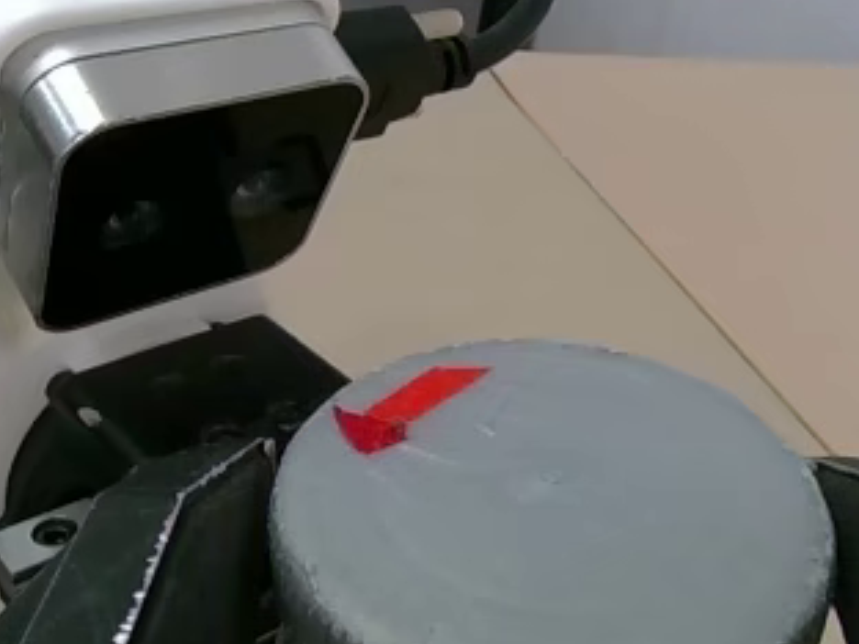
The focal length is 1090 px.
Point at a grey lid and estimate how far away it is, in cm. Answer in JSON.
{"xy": [568, 584], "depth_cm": 8.7}
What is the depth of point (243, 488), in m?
0.089
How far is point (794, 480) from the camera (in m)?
0.098
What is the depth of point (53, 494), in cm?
15.8
